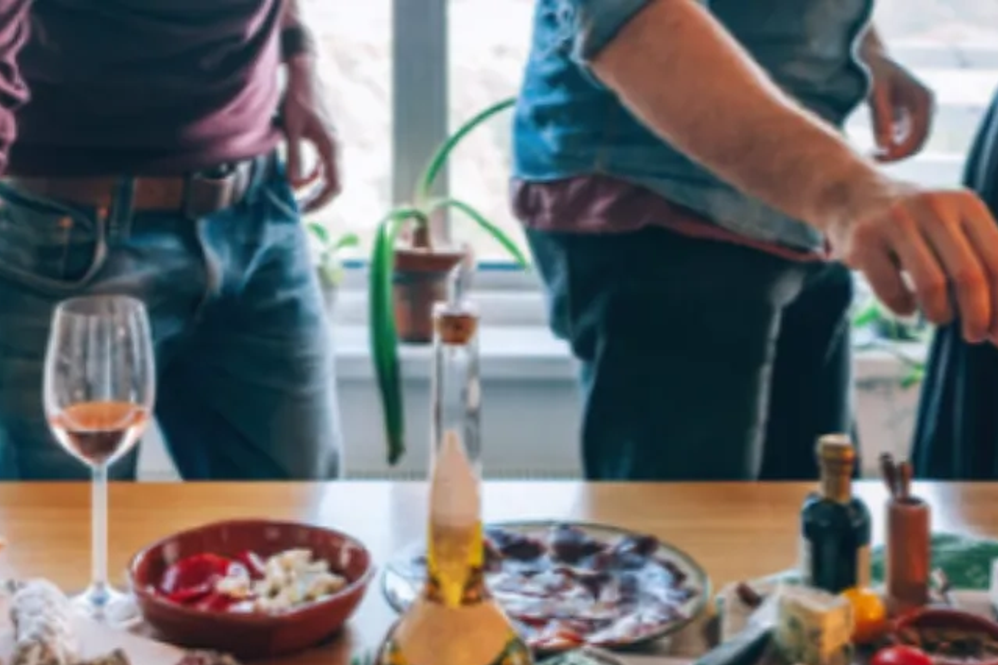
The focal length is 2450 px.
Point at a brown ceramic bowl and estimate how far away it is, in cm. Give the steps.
Position in the image: (250, 622)
Edge pixels: (135, 593), (366, 581)
Apparent size = √((366 - 135)² + (593 - 581)²) = 231 px
True size ≈ 15.5 cm
Distance = focal length · true size / apparent size = 2450 · 15.5 / 231 = 164.4 cm
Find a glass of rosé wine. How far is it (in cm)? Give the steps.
Position in the image: (99, 409)
Edge pixels: (99, 297), (102, 618)
Apparent size = √((102 - 99)² + (618 - 297)²) = 321 px
True size ≈ 22.1 cm
Distance = focal length · true size / apparent size = 2450 · 22.1 / 321 = 168.7 cm
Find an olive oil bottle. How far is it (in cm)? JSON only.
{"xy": [453, 626], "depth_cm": 144.2}
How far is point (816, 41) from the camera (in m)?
2.11
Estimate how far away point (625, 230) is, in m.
2.10
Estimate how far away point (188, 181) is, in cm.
228.5
